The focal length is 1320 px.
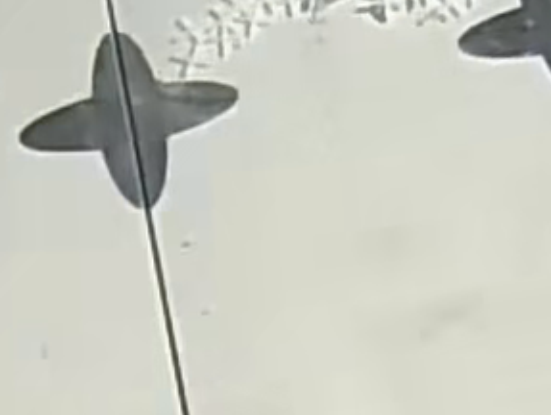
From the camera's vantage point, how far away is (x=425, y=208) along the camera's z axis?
22.13 inches

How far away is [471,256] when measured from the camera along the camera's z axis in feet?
1.802

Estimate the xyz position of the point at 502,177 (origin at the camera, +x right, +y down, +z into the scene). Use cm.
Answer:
(9.8, -1.3, 56.6)

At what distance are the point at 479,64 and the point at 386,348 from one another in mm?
146

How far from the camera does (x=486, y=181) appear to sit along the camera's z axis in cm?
56.6

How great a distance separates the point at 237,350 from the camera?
0.532 meters

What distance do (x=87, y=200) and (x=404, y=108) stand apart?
0.473 feet

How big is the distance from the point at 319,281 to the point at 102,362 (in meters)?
0.094

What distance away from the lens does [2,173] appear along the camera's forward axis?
0.584m

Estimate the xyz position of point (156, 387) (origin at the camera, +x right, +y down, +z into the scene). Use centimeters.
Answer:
(-4.7, 7.1, 52.4)

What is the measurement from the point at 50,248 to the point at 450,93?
18.7 centimetres

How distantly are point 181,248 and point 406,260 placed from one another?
3.70 inches

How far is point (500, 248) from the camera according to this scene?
1.805ft

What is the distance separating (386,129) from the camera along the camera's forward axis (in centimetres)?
58.2

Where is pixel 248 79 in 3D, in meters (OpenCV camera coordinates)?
(-0.012, -0.057, 0.599)

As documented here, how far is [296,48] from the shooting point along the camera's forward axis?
0.606 m

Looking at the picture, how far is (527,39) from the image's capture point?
23.59 inches
